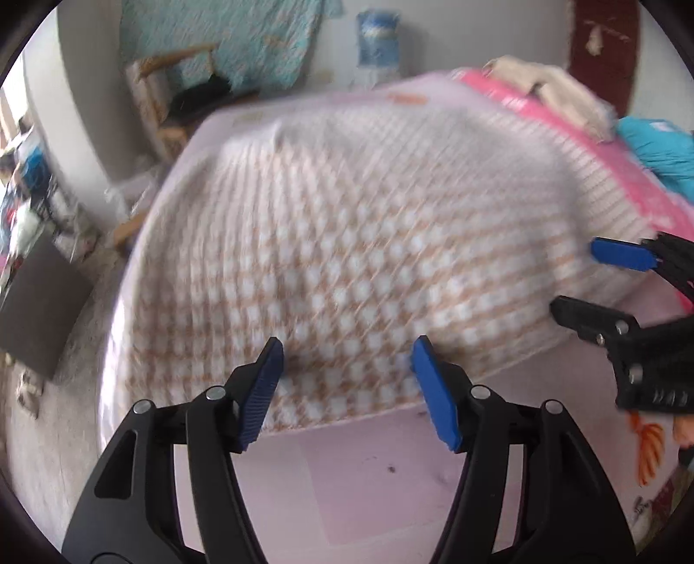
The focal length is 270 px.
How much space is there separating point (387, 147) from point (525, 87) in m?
0.546

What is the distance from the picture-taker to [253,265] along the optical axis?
0.458 ft

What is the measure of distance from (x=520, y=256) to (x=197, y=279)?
0.184m

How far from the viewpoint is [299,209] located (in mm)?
147

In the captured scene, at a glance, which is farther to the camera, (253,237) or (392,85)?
(392,85)

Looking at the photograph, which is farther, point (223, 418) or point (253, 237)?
point (253, 237)

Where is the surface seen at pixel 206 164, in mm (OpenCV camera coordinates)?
(-132, -105, 206)

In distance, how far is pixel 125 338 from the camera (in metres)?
0.107

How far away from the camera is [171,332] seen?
12.2 cm

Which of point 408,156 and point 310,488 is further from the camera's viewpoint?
point 408,156

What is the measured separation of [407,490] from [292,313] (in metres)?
0.112

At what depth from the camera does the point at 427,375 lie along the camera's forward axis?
0.314 ft

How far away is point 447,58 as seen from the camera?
135.4 cm

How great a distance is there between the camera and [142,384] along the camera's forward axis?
100mm

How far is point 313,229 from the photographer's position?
0.142 metres

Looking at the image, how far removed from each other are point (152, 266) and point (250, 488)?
0.464 ft

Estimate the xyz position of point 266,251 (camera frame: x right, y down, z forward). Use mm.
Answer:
(-45, -14, 141)

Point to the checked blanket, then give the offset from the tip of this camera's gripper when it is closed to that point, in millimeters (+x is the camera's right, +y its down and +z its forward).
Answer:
[347,243], offset (0, -52, 8)
